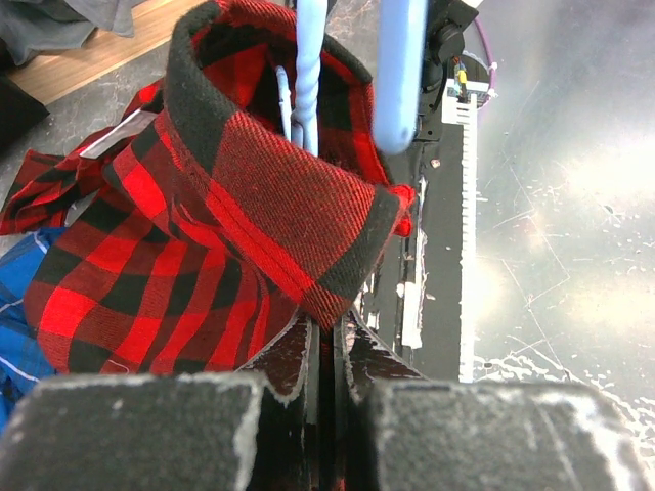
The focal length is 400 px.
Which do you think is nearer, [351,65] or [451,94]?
[351,65]

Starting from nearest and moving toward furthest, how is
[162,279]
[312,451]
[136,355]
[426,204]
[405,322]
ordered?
[312,451]
[136,355]
[162,279]
[405,322]
[426,204]

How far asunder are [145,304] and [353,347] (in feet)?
1.097

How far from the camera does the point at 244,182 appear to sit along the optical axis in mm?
109

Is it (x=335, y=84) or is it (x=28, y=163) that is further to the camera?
(x=28, y=163)

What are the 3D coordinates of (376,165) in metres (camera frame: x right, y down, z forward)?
(0.017, -0.033, 0.165)

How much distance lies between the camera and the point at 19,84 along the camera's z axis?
1.511ft

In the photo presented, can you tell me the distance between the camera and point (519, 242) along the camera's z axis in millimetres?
476

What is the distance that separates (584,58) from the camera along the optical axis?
556 millimetres

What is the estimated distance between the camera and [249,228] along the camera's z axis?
0.378ft

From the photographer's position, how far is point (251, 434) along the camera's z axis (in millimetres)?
33

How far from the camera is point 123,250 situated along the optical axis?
0.394 metres

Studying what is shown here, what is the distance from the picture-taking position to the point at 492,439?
31 millimetres

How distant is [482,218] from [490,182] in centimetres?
5.0

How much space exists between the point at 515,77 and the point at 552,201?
18.3cm

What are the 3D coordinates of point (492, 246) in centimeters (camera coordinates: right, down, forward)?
(18.9, 0.1, 47.4)

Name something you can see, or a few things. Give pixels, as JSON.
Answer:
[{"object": "light-blue wire hanger", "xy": [309, 72]}]

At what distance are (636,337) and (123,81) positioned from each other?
0.701 meters
